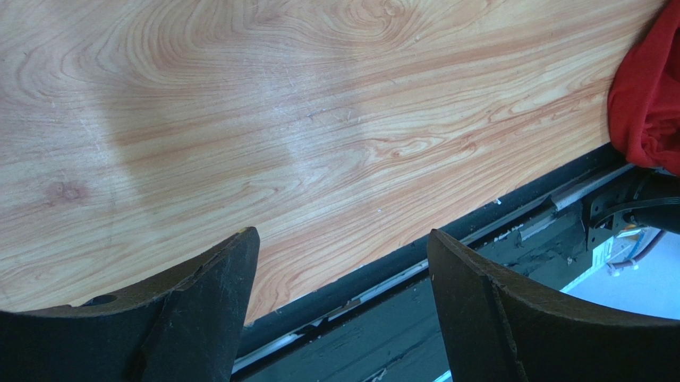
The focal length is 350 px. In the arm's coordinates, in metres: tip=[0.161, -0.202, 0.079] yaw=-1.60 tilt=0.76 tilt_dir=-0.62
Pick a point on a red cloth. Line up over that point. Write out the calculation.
Red cloth: pixel (643, 104)
Where the gripper would land: (288, 196)
Gap right in the picture: about 0.340 m
Gap up in the picture: about 0.057 m
Picture right, in the arm's axes = (cos(yaw), sin(yaw)) = (cos(-1.60), sin(-1.60)) = (-0.029, -1.000)
Picture up, in the arm's axes = (-sin(yaw), cos(yaw)) = (1.000, -0.029)
Move = gap right * picture right + gap up * picture up = 0.340 * (-0.029, -1.000) + 0.057 * (1.000, -0.029) = (0.047, -0.342) m
Target = tip + move = (0.161, -0.202) + (0.047, -0.342) = (0.208, -0.544) m
Distance to move = sqrt(0.047^2 + (-0.342)^2) = 0.345 m
Lined up before moving (within 0.02 m)? 0.345 >= 0.02, so no
